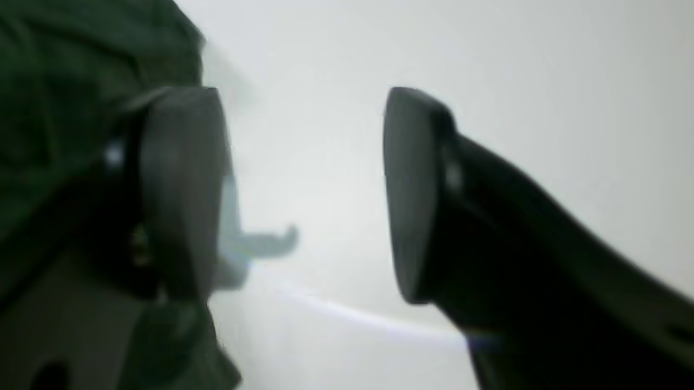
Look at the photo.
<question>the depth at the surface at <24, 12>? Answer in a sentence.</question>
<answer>The surface at <24, 12> appears at a camera distance of 21.5 cm.</answer>
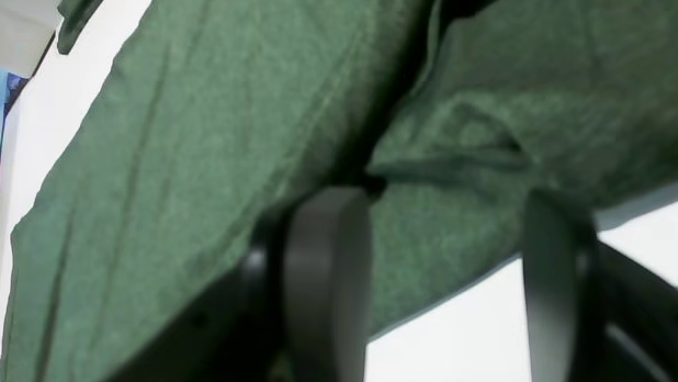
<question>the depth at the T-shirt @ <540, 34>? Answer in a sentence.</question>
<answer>The T-shirt @ <540, 34> appears at a camera distance of 20.5 cm.</answer>
